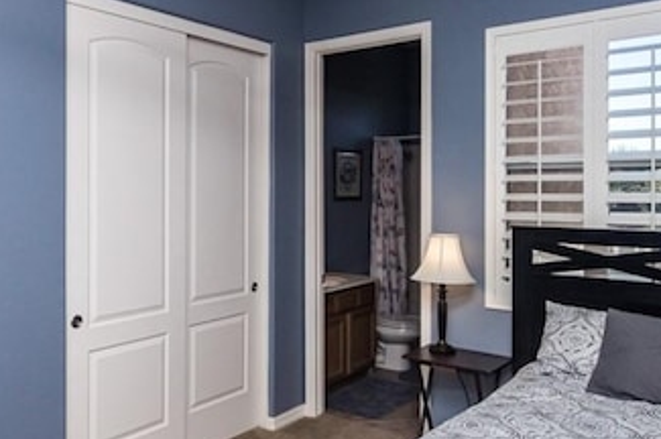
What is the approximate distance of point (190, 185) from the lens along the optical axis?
10.3ft

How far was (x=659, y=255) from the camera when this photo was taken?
9.17 ft

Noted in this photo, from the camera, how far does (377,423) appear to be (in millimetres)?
3789

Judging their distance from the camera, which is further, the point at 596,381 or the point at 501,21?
the point at 501,21

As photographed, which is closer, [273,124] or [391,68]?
[273,124]

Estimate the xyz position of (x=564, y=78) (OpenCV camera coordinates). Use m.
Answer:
(1.09, -0.68, 3.08)

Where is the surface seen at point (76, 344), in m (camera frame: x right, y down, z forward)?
(-1.10, 0.54, 2.55)

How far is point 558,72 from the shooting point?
3.09 m

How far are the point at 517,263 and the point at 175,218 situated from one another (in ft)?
5.52

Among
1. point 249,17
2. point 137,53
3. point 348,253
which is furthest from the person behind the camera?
point 348,253

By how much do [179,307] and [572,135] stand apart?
6.83ft

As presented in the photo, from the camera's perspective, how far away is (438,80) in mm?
3388

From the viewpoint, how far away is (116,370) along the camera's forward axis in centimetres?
275

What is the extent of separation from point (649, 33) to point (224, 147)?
81.7 inches

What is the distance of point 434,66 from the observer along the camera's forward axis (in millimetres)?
3397

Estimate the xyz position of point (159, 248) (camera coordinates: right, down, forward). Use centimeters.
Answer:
(-85, 14, 294)

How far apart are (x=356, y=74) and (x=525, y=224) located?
8.19 feet

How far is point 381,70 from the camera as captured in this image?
5.52 metres

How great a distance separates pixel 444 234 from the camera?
129 inches

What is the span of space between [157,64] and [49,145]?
29.0 inches

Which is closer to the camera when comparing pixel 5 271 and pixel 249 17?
pixel 5 271

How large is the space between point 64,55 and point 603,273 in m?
2.59

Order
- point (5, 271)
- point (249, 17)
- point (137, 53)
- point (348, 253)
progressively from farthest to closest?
1. point (348, 253)
2. point (249, 17)
3. point (137, 53)
4. point (5, 271)
